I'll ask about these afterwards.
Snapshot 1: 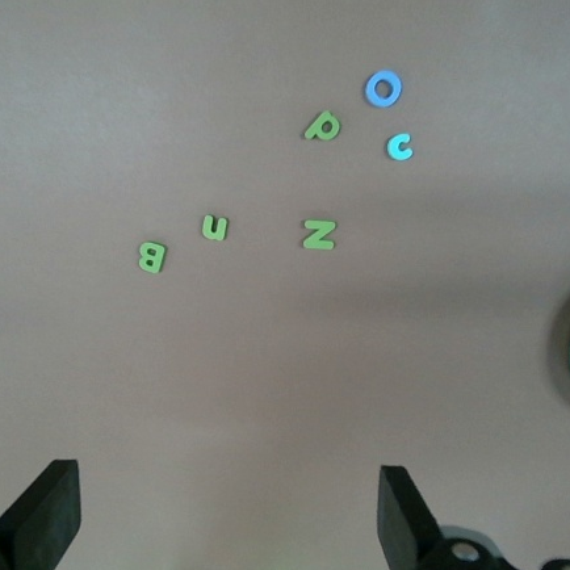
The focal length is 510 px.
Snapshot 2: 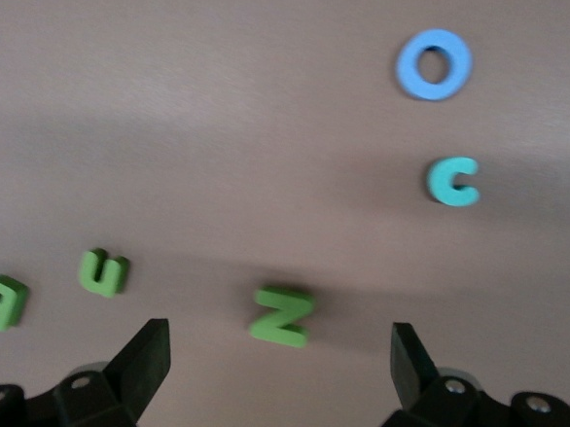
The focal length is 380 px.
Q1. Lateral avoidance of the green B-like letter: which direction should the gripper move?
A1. Right.

